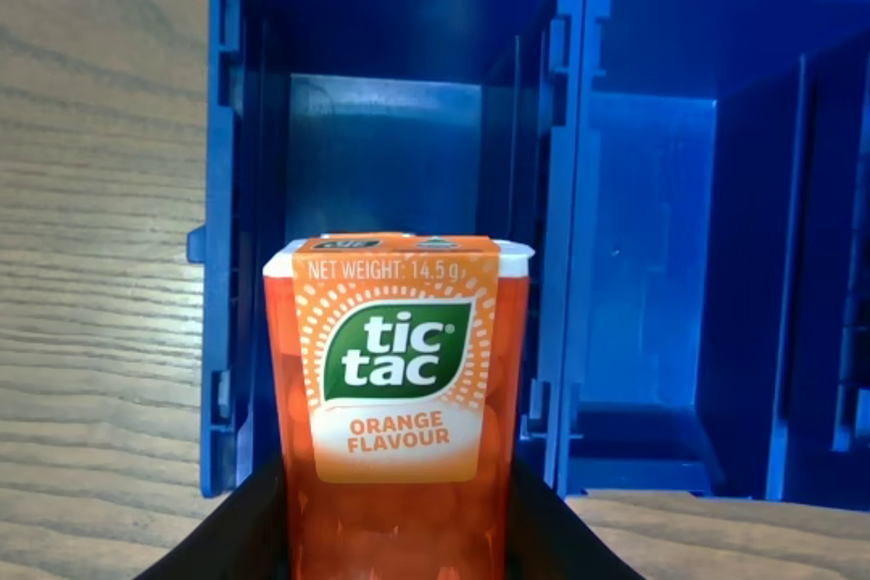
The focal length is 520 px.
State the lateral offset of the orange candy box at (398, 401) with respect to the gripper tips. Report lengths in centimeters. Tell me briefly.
Should be 0.2 cm to the right.
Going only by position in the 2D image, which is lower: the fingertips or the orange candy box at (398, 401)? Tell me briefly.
In the 2D image, the fingertips appear lower than the orange candy box at (398, 401).
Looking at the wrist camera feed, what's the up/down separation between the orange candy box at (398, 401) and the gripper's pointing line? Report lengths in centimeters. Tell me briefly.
2.9 cm up.
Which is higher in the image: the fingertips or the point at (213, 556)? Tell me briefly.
In the image, the fingertips appear higher than the point at (213, 556).
